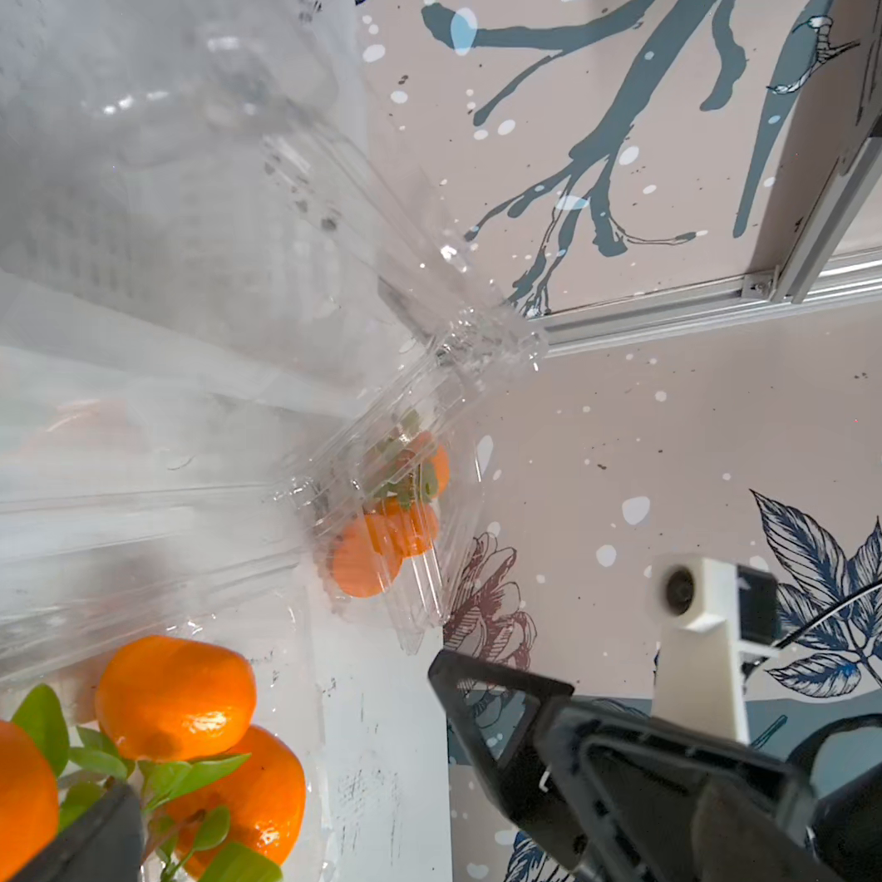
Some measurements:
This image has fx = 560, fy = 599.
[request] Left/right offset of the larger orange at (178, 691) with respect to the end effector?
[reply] Measured sideways from the fingers, the position of the larger orange at (178, 691) is 90mm left.
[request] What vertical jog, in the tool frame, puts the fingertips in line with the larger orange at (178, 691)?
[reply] In the end effector's frame, the vertical correction needed to align with the larger orange at (178, 691) is 73mm down.
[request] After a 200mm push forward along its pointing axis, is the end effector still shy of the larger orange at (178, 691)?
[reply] No.
